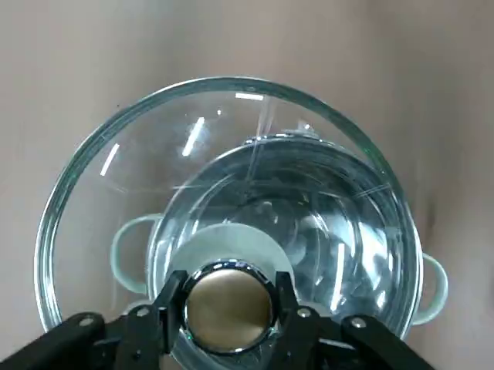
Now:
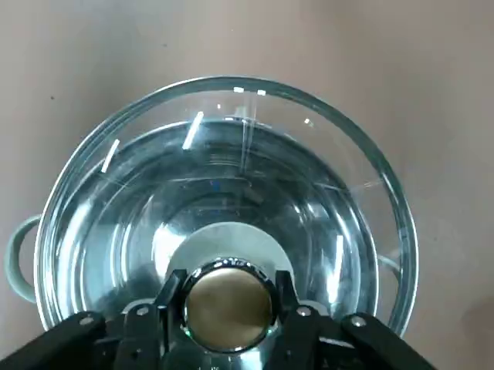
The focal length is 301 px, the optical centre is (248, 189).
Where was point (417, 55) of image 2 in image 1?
[454, 61]
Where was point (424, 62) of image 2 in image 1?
[459, 67]
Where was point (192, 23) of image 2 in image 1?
[243, 33]
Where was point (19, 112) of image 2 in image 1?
[89, 119]
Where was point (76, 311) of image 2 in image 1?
hidden
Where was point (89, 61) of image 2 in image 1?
[150, 70]
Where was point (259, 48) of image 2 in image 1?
[305, 57]
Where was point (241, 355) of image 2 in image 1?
hidden
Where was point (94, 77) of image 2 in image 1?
[154, 85]
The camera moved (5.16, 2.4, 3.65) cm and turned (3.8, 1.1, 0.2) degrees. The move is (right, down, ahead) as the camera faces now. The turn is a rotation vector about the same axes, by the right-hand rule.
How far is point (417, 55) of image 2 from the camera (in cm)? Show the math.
In image 1: (454, 61)
Lens distortion: small
Corrected for the turn = (454, 61) rotated by (-3.8, -1.1, -0.2) degrees = (440, 85)
Disparity in y = 85 - 55 = 30 px
Pixels from centre = 85 - 189 = -104 px
Depth = (focal length · move down - pixels from centre · move ahead) / disparity = (301 · 2.4 - (-104) · 3.65) / 30 = (722.4 - (-379.6)) / 30 = 1102 / 30 = 36.7 cm
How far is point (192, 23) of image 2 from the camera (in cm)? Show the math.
In image 1: (243, 33)
Lens distortion: small
Corrected for the turn = (243, 33) rotated by (-3.8, -1.1, -0.2) degrees = (237, 57)
Disparity in x = 237 - 192 = 45 px
Pixels from centre = 237 - 248 = -11 px
Depth = (focal length · move right - pixels from centre · move ahead) / disparity = (301 · 5.16 - (-11) · 3.65) / 45 = (1553.16 - (-40.15)) / 45 = 1593.31 / 45 = 35.4 cm
